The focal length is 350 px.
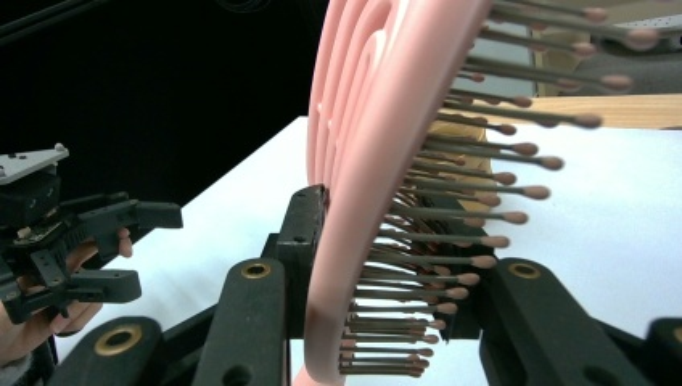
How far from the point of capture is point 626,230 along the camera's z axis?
24.4cm

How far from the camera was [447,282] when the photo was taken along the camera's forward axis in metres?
0.077

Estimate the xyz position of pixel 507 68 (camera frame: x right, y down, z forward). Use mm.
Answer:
(28, -21, 58)

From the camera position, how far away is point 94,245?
1.058 ft

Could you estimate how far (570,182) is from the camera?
0.297 m

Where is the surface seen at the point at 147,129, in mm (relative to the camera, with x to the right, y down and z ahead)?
(-611, -200, 1100)

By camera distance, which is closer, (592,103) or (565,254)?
(565,254)

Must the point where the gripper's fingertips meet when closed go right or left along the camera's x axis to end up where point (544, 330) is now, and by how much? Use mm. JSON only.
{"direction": "right", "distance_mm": 24}

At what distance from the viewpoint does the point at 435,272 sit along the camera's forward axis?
7.8 centimetres

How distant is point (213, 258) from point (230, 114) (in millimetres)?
1023

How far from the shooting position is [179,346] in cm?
6.3

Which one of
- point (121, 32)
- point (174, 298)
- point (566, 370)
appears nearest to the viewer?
point (566, 370)

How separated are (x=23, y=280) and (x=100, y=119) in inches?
36.36

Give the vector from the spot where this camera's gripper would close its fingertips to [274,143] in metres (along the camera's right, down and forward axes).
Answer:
(-0.128, -0.094, 0.520)

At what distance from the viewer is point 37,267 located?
242 mm

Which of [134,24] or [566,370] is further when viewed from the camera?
[134,24]

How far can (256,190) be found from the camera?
519 millimetres

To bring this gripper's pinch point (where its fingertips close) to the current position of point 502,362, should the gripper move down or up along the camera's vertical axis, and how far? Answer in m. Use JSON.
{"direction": "down", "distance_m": 0.026}

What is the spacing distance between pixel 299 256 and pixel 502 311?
4.2 cm

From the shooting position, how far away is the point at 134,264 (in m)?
0.484

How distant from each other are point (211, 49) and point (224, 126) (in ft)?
0.900

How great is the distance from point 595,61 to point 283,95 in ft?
4.654

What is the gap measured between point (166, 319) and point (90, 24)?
39.04 inches

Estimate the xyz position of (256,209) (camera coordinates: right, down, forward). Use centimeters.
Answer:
(-11.3, 2.3, 47.3)

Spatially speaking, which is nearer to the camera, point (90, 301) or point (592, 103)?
point (90, 301)

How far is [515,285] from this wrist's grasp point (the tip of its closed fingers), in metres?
0.053

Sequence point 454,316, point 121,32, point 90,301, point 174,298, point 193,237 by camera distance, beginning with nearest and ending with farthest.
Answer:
point 454,316, point 90,301, point 174,298, point 193,237, point 121,32
